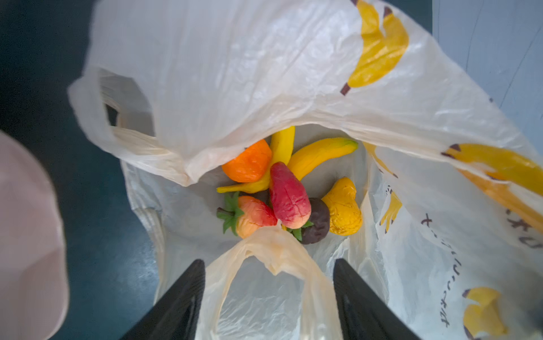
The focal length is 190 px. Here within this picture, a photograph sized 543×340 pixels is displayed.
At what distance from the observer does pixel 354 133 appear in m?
0.122

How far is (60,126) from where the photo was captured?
0.161 metres

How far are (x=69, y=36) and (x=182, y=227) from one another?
0.187m

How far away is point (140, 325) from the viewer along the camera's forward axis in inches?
2.42

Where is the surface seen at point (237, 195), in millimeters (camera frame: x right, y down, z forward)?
(-37, 31, 219)

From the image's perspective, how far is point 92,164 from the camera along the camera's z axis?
17.4 centimetres

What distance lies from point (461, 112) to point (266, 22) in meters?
0.106

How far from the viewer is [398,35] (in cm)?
9.3

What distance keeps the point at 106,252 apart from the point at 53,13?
0.197 meters

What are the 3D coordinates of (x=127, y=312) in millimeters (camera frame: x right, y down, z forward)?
(-153, 146, 205)

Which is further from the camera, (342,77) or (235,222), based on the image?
(235,222)

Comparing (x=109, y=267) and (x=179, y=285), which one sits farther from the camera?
(x=109, y=267)

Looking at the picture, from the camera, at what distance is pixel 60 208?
0.551ft

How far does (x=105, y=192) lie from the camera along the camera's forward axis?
0.182 meters

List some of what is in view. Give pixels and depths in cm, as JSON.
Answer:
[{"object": "yellow pear", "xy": [344, 210], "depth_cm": 27.3}, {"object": "bag", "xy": [264, 73], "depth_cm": 9.5}, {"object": "red fruit", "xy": [289, 199], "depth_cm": 19.9}, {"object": "strawberry", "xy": [254, 216], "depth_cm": 20.8}]

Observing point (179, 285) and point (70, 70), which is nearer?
point (179, 285)

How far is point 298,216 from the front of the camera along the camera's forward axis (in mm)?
201

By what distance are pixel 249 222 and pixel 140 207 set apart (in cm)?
11.2
